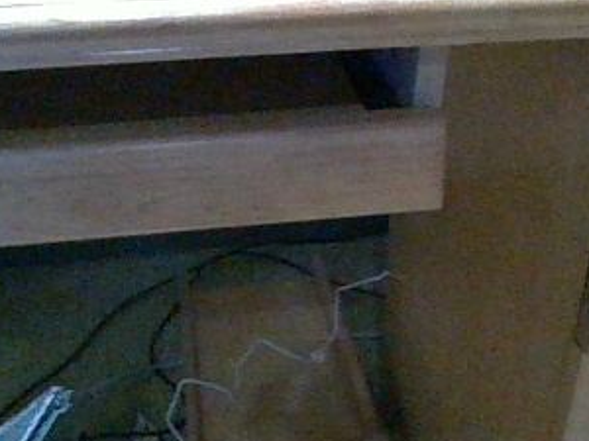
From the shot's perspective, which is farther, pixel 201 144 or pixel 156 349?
pixel 156 349

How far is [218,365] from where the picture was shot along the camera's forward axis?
1.099 metres

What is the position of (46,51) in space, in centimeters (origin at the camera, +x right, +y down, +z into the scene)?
(-9.4, -6.4, 30.4)

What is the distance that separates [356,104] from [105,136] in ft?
0.353

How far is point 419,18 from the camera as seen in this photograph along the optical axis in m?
0.317

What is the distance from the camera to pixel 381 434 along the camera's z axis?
3.181 ft

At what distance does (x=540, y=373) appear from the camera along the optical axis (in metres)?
0.528

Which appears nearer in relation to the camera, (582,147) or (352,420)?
(582,147)

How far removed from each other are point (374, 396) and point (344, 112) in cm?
83.5

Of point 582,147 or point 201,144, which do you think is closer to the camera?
point 201,144

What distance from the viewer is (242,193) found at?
0.342m

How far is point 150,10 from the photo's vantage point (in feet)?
1.006

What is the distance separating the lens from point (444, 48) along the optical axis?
0.355 m

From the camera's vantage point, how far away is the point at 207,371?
3.574ft

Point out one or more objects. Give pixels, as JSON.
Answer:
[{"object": "small wooden trolley", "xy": [275, 414]}]

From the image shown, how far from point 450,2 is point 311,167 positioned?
0.293 ft

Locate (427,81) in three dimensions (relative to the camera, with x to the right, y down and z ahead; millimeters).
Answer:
(61, -64, 361)

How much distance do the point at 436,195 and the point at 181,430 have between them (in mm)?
838
